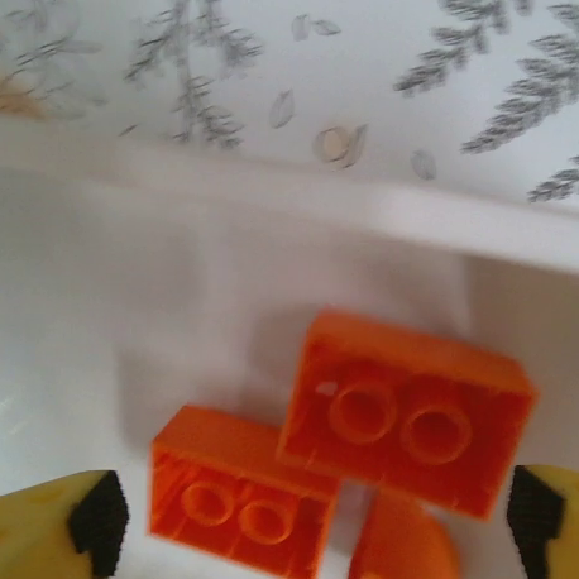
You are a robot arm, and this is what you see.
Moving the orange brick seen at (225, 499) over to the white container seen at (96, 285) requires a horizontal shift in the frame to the left.
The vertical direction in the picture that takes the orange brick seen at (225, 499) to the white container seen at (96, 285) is up.
